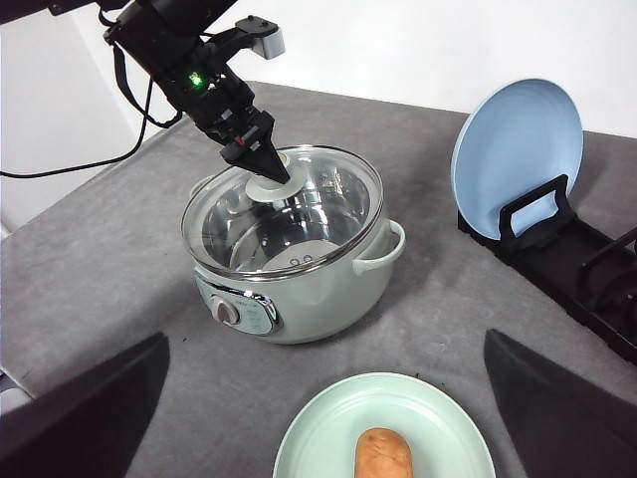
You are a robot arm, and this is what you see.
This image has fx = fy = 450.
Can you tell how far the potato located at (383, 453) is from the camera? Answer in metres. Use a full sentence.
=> Seen from the camera, the potato located at (383, 453) lies at a depth of 0.396 m.
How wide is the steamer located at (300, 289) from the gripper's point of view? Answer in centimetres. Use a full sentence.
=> The real width of the steamer located at (300, 289) is roughly 22.6 cm.
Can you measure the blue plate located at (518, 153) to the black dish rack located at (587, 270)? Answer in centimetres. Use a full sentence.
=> The real-world distance between the blue plate located at (518, 153) and the black dish rack located at (587, 270) is approximately 17.8 cm.
